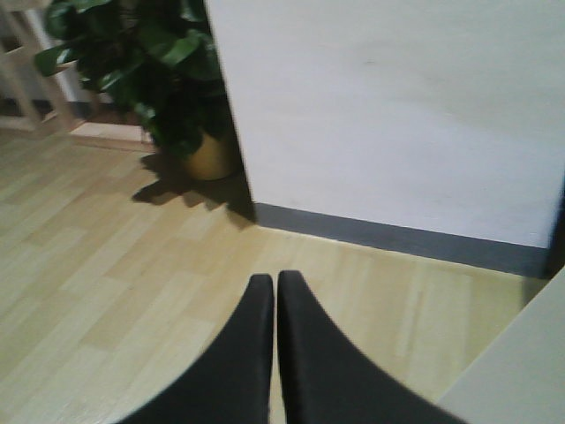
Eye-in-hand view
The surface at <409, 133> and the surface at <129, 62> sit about 0.97 meters from each other.
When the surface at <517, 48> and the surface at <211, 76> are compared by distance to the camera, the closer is the surface at <517, 48>.
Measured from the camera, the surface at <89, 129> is 2.47 meters away.
